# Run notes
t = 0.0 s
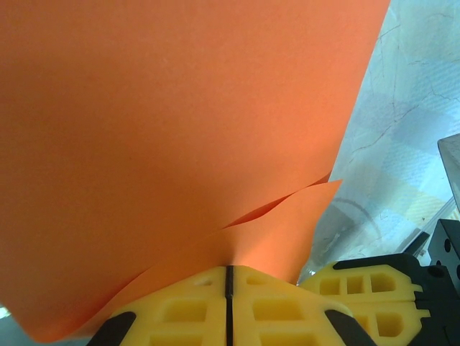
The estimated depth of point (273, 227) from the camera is 97 millimetres.
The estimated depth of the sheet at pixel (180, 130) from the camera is 53 millimetres.
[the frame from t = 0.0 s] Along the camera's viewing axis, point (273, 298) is 69 millimetres out.
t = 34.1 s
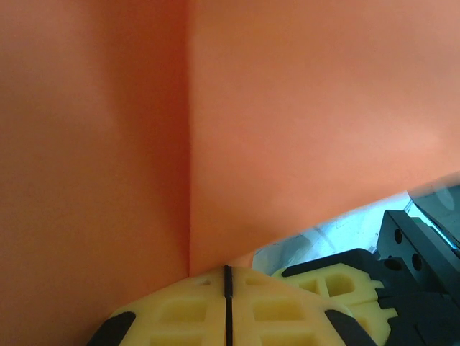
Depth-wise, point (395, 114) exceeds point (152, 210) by 27 millimetres.
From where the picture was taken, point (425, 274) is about 104 millimetres away.
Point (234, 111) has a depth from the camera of 76 millimetres.
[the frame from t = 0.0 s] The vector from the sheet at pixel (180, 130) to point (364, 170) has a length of 109 millimetres.
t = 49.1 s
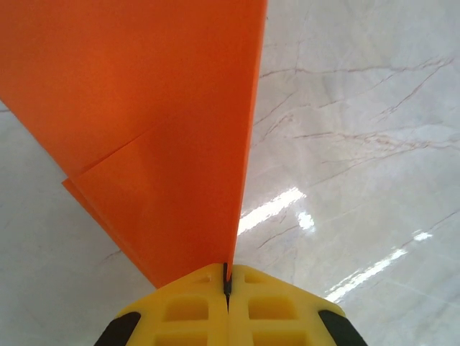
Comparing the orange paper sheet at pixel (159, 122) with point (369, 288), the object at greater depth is point (369, 288).
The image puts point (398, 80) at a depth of 115 millimetres.
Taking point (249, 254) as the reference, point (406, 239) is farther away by 24 millimetres.
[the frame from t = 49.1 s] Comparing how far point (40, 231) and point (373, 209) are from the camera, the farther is point (373, 209).
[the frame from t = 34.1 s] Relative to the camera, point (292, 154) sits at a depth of 87 millimetres.
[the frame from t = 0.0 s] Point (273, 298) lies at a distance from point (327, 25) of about 68 millimetres.
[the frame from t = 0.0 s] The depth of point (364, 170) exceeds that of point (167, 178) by 76 millimetres.
